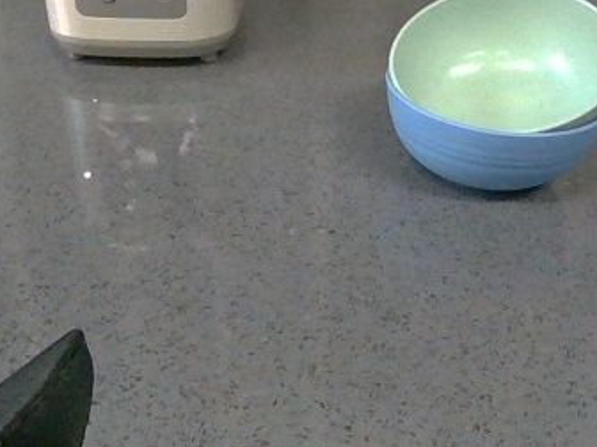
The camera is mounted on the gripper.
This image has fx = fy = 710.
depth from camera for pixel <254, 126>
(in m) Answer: That's 0.494 metres.
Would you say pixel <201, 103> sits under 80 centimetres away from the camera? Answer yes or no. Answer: Yes
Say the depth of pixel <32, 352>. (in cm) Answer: Pixel <32, 352> sits about 30.5 centimetres away.
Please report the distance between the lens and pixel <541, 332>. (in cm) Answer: The depth is 32.4 centimetres.
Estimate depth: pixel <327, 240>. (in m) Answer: Depth: 0.380 metres.
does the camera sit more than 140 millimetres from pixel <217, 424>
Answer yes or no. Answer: Yes
